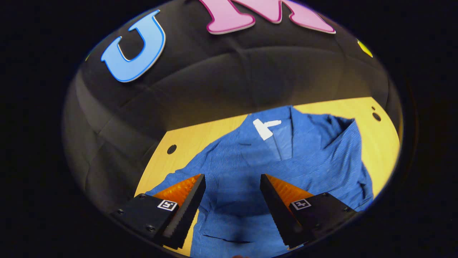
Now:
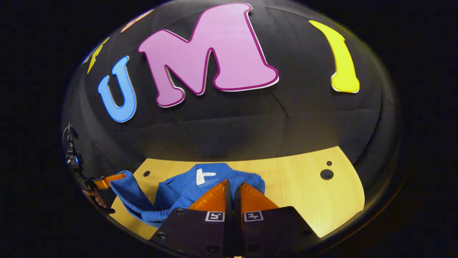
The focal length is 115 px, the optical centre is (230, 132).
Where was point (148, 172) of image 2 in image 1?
[173, 146]
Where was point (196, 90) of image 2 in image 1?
[271, 18]
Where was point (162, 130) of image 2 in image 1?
[206, 70]
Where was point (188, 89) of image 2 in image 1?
[261, 17]
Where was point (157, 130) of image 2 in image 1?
[196, 71]
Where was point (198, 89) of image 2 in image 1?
[274, 18]
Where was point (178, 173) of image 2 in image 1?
[223, 134]
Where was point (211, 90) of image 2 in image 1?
[286, 22]
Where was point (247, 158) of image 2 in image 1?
[308, 103]
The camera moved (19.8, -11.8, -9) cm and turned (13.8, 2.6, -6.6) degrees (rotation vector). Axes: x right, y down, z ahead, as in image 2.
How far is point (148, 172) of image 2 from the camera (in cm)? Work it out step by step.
Same point in image 1: (173, 146)
Lens distortion: too large to triangulate
Estimated depth ≈ 48.3 cm
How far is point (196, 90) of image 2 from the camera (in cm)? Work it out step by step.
Same point in image 1: (271, 18)
Lens distortion: too large to triangulate
Estimated depth ≈ 26.4 cm
